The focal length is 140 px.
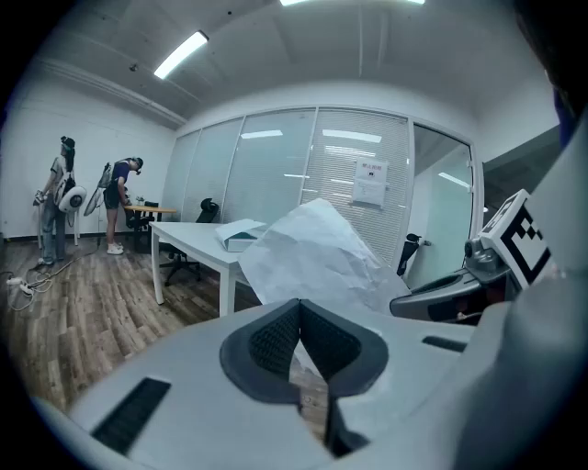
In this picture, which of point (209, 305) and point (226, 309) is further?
point (209, 305)

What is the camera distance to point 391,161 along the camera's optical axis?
118.2 centimetres

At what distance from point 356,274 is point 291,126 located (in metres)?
1.897

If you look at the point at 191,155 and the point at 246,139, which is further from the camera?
the point at 191,155

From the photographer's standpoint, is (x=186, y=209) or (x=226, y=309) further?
(x=186, y=209)

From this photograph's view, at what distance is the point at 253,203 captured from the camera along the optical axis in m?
1.639

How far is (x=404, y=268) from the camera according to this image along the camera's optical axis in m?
2.253

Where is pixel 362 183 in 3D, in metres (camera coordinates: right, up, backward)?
(0.658, 0.492, -1.275)

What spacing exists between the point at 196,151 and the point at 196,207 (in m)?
1.065

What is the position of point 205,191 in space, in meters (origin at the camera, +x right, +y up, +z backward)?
(-1.421, 0.636, -1.892)

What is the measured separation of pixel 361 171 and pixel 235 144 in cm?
172.1

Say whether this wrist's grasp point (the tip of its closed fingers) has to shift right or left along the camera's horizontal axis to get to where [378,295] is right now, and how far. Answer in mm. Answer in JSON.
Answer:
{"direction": "right", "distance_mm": 96}

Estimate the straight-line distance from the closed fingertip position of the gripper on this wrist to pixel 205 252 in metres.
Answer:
0.591

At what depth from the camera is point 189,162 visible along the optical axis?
6.683 feet

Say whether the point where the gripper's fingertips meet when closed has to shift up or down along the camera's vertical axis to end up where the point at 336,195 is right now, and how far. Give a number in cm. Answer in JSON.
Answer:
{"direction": "up", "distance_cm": 42.4}

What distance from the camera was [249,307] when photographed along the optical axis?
50.26 inches

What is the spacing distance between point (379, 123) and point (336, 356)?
1949 millimetres

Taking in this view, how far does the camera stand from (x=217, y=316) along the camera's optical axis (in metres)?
1.026

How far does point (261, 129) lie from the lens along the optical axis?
5.232ft

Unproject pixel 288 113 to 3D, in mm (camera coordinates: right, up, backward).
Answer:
(-113, 1553, -1485)

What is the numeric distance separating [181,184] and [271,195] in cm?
201.9

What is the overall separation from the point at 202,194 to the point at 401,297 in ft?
8.182

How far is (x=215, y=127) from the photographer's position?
186.4cm

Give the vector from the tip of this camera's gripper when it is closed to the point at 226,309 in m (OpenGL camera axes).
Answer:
(-0.332, -0.306, -0.443)

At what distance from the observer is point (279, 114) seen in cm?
151.7

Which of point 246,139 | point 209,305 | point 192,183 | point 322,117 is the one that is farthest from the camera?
point 192,183

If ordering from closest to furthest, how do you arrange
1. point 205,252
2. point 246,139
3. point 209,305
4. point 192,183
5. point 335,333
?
point 335,333 → point 205,252 → point 209,305 → point 246,139 → point 192,183
